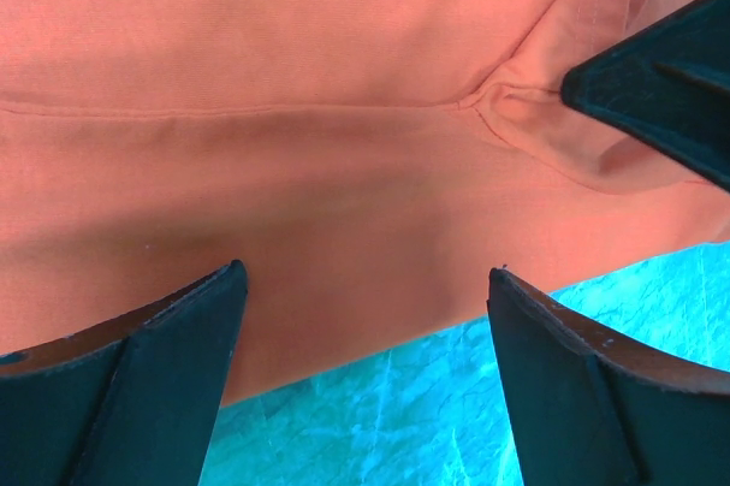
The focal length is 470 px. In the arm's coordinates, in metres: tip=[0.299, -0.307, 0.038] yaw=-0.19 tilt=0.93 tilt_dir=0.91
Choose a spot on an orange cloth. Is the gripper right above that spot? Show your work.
Orange cloth: pixel (325, 108)
Where the gripper would land: (334, 265)
Offset right in the image ≈ -0.004 m
Offset up in the image ≈ 0.055 m
Image right, in the arm's axes = (cos(yaw), sin(yaw)) = (cos(-0.19), sin(-0.19)) = (0.982, -0.189)
Image up, in the arm's axes = (-sin(yaw), cos(yaw)) = (0.189, 0.982)
Move = offset right × image right + offset up × image up = -0.004 × (0.982, -0.189) + 0.055 × (0.189, 0.982) = (0.006, 0.055) m
New position = tip + move = (0.299, -0.307) + (0.006, 0.055) = (0.305, -0.252) m
Distance to move = √(0.006² + 0.055²) = 0.055 m
Lined up (within 0.02 m)? 0.055 ≥ 0.02, so no
